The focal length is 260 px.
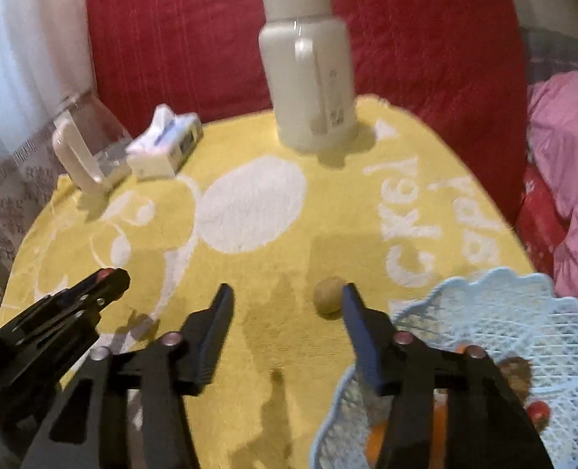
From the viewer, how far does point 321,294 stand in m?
0.18

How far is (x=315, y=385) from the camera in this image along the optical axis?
154mm

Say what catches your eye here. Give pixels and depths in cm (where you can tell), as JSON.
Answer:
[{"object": "small tan round fruit", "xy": [329, 295], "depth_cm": 18.0}, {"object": "small red fruit", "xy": [537, 411]}, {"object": "pale blue mesh basket", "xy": [538, 328]}]

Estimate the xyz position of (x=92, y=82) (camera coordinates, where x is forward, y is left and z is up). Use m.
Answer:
(0.684, 0.821, 0.625)

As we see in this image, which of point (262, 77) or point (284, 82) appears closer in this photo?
point (284, 82)

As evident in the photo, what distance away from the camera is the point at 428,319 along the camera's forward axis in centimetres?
12.9

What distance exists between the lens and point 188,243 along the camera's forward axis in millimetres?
263

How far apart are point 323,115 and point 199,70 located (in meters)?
0.67

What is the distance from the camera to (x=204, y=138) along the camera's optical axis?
42.6cm

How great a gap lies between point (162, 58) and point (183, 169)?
66.7 cm

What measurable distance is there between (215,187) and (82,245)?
0.764ft

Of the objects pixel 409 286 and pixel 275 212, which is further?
pixel 275 212

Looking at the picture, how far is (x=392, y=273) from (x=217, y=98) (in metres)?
0.82

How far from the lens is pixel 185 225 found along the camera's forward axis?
0.923 ft

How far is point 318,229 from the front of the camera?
0.808 feet

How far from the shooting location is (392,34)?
1.909 ft

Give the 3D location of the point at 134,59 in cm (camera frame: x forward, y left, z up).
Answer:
(66.6, 58.6, 65.9)

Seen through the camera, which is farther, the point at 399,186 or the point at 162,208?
the point at 162,208
